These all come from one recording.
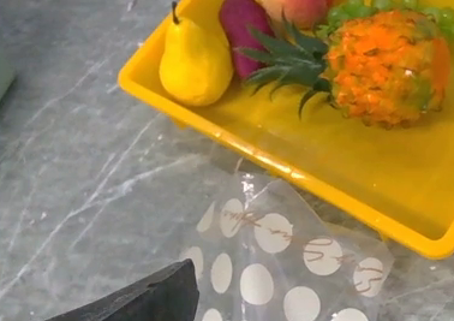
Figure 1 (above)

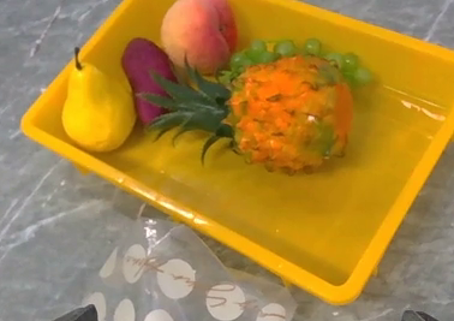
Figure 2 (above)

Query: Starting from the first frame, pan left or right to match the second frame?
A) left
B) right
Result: B
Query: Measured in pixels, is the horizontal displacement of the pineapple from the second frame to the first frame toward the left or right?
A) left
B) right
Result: B
